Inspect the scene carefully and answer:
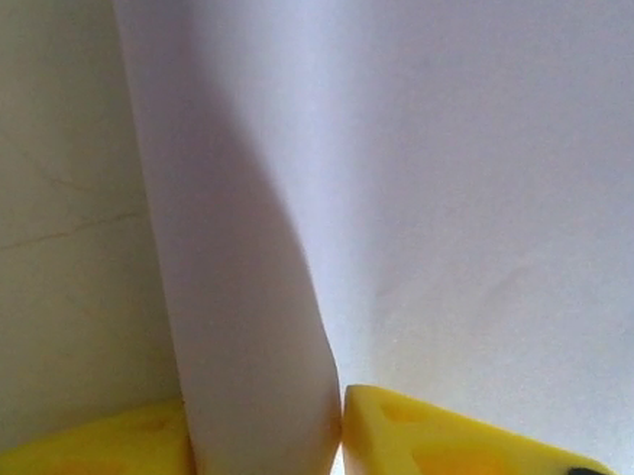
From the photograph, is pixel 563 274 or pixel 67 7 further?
pixel 563 274

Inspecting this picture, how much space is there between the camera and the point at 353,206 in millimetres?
88

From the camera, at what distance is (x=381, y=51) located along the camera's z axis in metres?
0.081

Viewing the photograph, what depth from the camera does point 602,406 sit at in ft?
0.409

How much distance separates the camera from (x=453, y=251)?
9.7 cm

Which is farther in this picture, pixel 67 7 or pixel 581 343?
pixel 581 343

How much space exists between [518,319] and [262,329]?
50 mm

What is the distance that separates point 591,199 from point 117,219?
8.1 cm

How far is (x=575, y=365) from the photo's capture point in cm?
11.7

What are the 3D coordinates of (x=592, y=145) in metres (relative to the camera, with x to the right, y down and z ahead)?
(0.047, -0.016, 0.101)

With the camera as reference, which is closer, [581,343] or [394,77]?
[394,77]

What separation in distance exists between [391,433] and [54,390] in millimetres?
47

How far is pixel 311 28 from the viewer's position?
76mm

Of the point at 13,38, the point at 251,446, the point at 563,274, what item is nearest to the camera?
the point at 13,38

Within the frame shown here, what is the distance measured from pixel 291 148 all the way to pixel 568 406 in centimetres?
8.2

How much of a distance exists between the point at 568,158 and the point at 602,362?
4.6cm

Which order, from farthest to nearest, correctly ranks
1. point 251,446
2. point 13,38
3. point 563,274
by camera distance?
1. point 563,274
2. point 251,446
3. point 13,38

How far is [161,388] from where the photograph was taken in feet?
0.279

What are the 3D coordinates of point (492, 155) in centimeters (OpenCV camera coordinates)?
(2.8, -1.3, 9.4)

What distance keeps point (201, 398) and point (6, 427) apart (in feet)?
0.091

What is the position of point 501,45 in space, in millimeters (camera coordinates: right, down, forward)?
(28, -29, 88)

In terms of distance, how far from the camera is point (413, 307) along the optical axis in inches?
3.86

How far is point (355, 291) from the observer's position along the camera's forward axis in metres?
0.093
